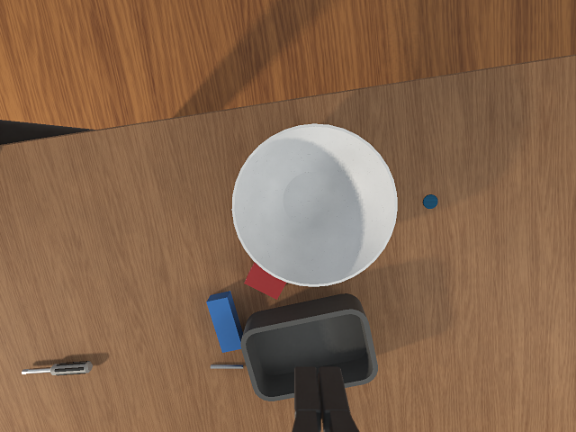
Input: what correction lines the end effector up with the coin? horizontal and vertical
Give it in centimetres. Roughly is fine. Just the number. Use signs: + is right and up.
Output: (+18, +0)
Input: Relative to my fingertips, how far to the side is the block seen at column 225, row 320 in centimetres? Roughly is fine. Just the number. Use signs: + is right.
Output: -10
Input: So is the point at column 267, row 188 left of the fingers, or right of them?
Output: left
Input: How far away does the tray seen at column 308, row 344 sit from the point where this was shot in centimetres? Roughly is fine. Just the number.
Output: 49
Input: How far should I advance the hand so its fingertips are level with the block seen at column 225, row 320 in centimetres? Roughly is fine. Just the number.
Output: 32
Input: On which side, left or right, of the fingers is the block seen at column 265, row 282?
Output: left
